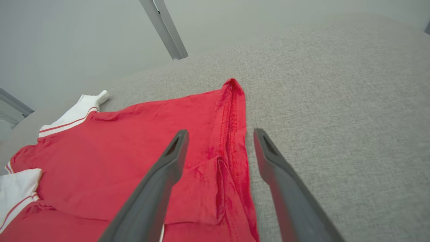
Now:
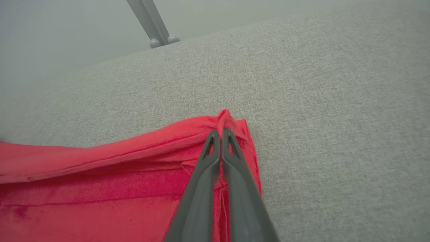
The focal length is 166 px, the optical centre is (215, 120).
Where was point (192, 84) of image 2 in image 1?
[207, 75]
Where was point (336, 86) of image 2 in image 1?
[305, 68]
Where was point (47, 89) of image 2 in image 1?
[97, 89]
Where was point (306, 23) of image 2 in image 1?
[290, 32]
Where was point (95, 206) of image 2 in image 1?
[143, 144]
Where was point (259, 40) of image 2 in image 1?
[255, 46]
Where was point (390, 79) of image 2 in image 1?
[344, 60]
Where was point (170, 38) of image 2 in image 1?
[187, 55]
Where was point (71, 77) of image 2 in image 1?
[115, 80]
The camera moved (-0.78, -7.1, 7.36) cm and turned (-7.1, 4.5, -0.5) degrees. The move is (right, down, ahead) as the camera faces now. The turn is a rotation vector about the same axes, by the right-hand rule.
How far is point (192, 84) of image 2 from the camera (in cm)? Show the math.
Match in image 1: (207, 75)
Lens distortion: small
With the camera's turn undone = (207, 75) rotated by (7.1, -4.5, 0.5) degrees = (194, 51)
Parallax in y = 51 - 84 = -33 px
Pixels from centre = 51 - 120 = -69 px
Depth = (focal length * move down - pixels from centre * move ahead) / parallax = (166 * (-7.1) - (-69) * 7.36) / (-33) = (-1178.6 - (-507.84)) / (-33) = -670.76 / (-33) = 20.3 cm
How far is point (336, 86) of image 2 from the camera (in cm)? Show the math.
Match in image 1: (305, 68)
Lens distortion: small
With the camera's turn undone = (305, 68) rotated by (7.1, -4.5, 0.5) degrees = (293, 48)
Parallax in x = 293 - 336 = -43 px
Pixels from centre = 293 - 215 = 78 px
Depth = (focal length * move right - pixels from centre * move ahead) / parallax = (166 * (-0.78) - 78 * 7.36) / (-43) = (-129.48 - 574.08) / (-43) = -703.56 / (-43) = 16.4 cm
